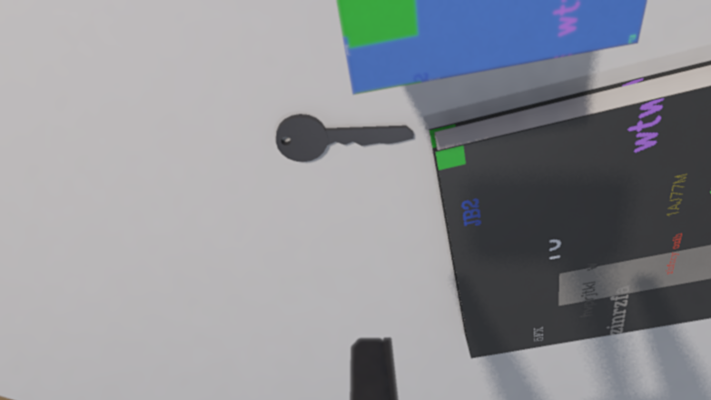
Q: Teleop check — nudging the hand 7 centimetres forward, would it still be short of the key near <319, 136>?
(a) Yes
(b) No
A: (a) Yes
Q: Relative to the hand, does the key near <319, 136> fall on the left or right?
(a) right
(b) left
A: (b) left
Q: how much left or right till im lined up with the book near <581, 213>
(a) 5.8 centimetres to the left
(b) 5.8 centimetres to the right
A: (b) 5.8 centimetres to the right
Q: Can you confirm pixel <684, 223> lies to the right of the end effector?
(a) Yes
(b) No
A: (a) Yes
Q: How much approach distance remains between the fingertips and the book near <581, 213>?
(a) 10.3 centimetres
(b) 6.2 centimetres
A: (a) 10.3 centimetres
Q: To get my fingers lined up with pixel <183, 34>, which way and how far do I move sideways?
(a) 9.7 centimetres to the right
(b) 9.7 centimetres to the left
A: (b) 9.7 centimetres to the left
